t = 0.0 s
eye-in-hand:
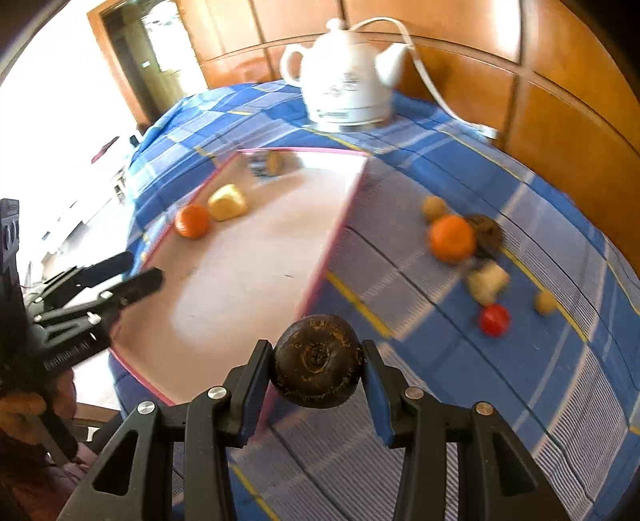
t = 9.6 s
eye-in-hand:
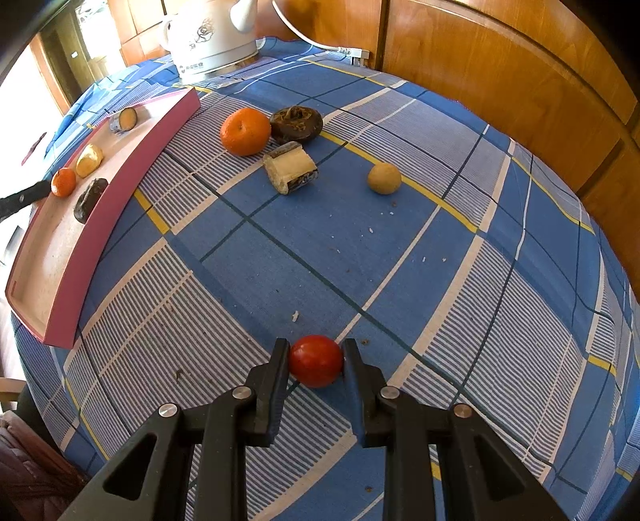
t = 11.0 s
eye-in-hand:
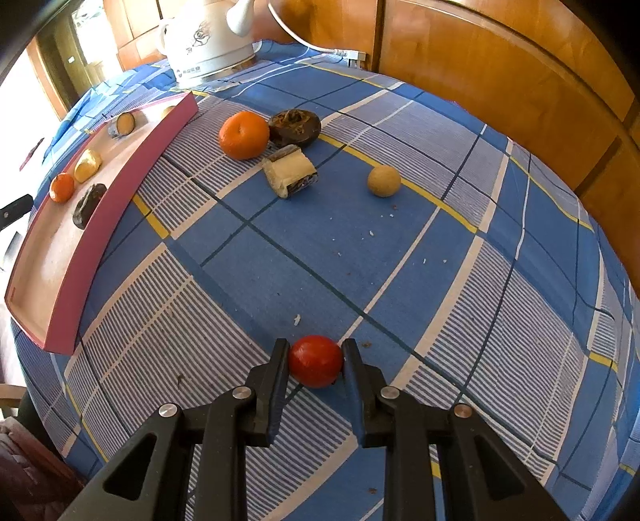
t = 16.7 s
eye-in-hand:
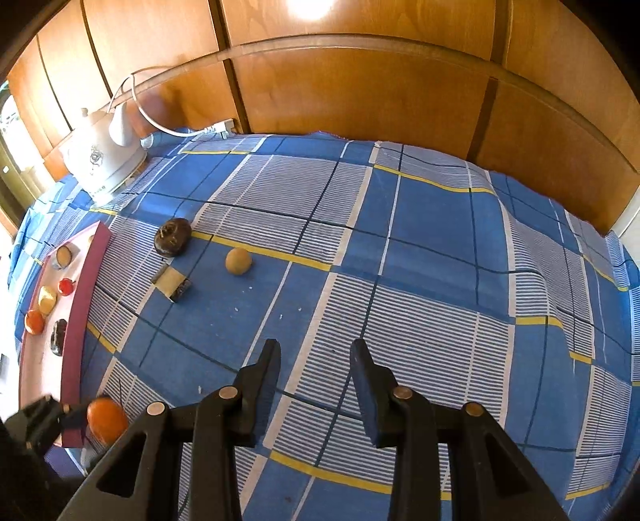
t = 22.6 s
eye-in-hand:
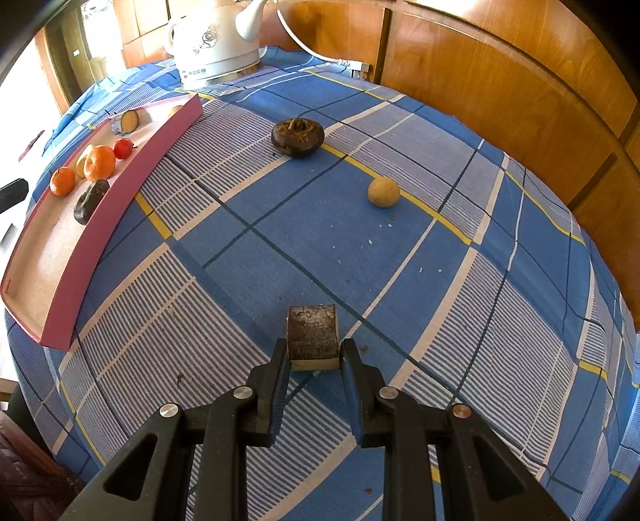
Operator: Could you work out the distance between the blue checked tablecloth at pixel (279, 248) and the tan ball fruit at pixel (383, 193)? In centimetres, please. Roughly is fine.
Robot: 9 cm
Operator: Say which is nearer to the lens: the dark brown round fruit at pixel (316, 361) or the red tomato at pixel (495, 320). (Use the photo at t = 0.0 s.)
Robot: the dark brown round fruit
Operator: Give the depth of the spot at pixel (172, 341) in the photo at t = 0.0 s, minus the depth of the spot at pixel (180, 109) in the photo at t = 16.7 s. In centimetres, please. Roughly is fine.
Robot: -15 cm
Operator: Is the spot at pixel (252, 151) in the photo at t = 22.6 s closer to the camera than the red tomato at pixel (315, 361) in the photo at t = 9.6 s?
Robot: nope
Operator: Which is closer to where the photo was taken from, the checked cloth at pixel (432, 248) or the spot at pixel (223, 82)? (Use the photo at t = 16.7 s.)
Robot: the checked cloth at pixel (432, 248)
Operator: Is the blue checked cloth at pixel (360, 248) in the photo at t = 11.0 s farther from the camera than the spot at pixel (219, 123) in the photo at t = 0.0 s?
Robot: nope
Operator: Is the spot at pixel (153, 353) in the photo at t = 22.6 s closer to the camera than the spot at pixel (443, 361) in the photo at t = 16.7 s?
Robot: yep
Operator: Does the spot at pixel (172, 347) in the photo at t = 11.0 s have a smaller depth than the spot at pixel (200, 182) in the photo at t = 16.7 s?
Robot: yep
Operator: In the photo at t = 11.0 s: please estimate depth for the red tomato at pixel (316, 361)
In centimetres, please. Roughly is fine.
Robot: 11 cm
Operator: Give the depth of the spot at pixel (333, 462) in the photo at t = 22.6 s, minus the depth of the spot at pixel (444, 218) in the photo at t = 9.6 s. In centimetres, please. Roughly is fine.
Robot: -6 cm
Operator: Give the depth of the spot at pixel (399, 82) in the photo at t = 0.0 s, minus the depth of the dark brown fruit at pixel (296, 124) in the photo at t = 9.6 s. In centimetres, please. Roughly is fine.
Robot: 19 cm
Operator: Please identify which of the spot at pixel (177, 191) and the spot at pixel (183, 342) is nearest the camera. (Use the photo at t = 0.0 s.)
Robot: the spot at pixel (183, 342)
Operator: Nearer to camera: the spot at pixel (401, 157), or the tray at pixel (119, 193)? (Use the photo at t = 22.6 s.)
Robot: the tray at pixel (119, 193)
